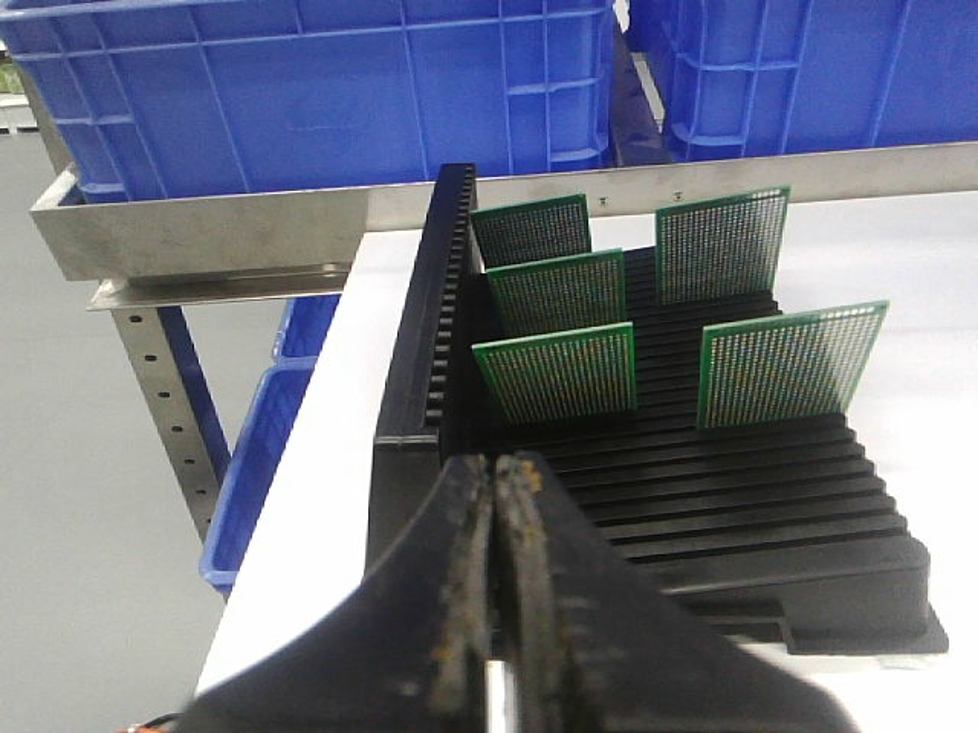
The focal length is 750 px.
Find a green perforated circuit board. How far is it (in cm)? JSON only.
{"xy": [780, 367], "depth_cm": 28.4}
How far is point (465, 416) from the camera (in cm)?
28.8
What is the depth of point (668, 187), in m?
0.575
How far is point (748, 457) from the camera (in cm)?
30.3
